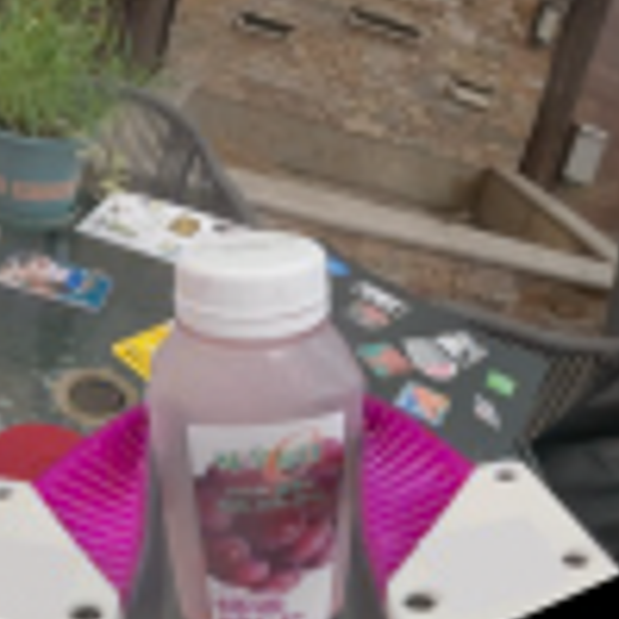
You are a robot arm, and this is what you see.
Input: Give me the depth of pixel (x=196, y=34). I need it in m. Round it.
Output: 2.8 m
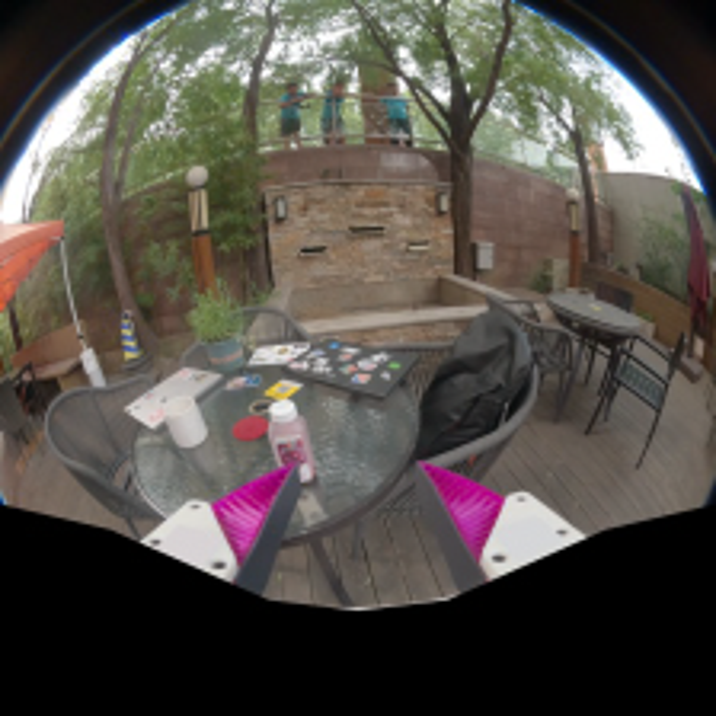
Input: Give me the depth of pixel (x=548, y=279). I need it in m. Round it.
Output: 4.2 m
